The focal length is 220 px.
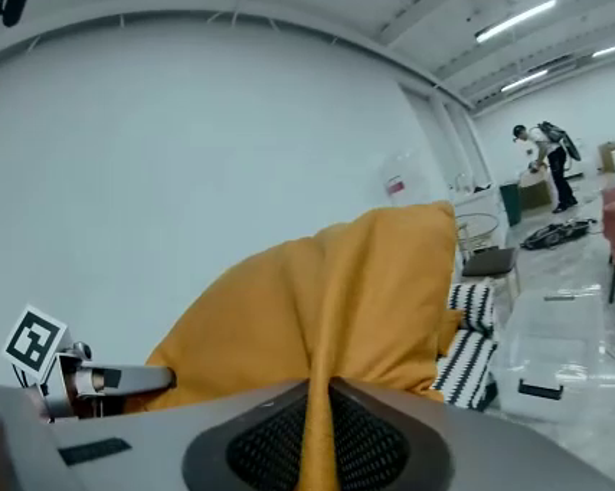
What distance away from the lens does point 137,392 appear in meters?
0.157

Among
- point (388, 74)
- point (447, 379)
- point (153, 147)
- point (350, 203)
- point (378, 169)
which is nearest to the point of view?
point (447, 379)

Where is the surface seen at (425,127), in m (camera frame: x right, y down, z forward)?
(1.772, -1.872, 2.934)

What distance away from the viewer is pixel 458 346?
694 millimetres

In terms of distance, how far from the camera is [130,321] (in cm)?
66.5

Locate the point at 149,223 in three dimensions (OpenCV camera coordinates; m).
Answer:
(-0.634, -0.099, 0.787)

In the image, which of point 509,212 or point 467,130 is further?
point 467,130

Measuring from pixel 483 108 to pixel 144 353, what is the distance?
24.337ft

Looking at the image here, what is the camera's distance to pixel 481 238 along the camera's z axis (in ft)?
5.497

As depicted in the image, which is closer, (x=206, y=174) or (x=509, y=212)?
(x=206, y=174)

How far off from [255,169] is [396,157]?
1.028 metres

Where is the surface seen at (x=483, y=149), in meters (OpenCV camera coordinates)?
(4.336, -2.574, 4.374)

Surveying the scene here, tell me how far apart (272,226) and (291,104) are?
2.866 feet

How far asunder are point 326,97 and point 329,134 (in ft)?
1.276

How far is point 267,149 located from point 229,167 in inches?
9.85

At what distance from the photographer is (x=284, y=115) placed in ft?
4.177

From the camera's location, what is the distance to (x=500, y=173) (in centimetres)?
444.1

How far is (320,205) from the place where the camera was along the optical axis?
4.113ft

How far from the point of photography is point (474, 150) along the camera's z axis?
155.66 inches

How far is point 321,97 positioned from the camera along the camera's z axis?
1504 mm

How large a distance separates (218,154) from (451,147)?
4.038m

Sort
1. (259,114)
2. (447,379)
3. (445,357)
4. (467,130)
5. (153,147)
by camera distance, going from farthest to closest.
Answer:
(467,130) → (259,114) → (153,147) → (445,357) → (447,379)

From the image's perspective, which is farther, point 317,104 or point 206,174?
point 317,104
